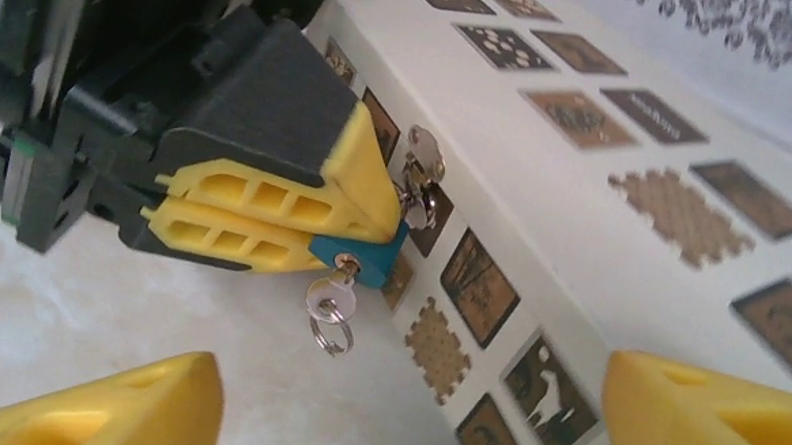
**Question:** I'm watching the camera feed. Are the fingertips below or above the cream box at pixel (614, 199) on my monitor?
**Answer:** Below.

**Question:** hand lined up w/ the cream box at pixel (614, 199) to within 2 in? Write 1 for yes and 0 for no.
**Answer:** 0

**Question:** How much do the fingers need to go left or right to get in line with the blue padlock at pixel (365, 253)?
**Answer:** Left 0.5 in.

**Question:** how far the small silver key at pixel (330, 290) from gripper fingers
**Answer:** ~2.3 in.

